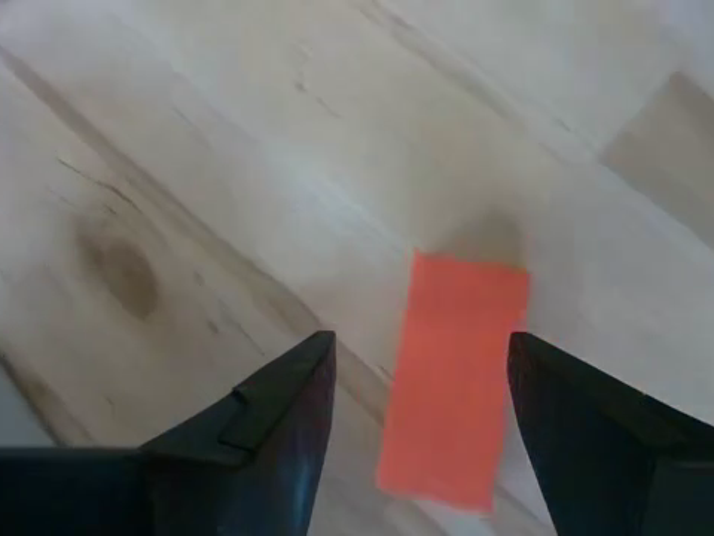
(1) Could you tell me how far to the left or right the orange-red flat bar is from the fingers?
Solution: Right: 0.6 centimetres
(2) What's the forward offset of the orange-red flat bar from the fingertips along the tool axis?
Solution: 0.6 centimetres
(3) In the gripper's frame, what's the up/down move from the current aim to the orange-red flat bar?
Solution: Down: 0.9 centimetres
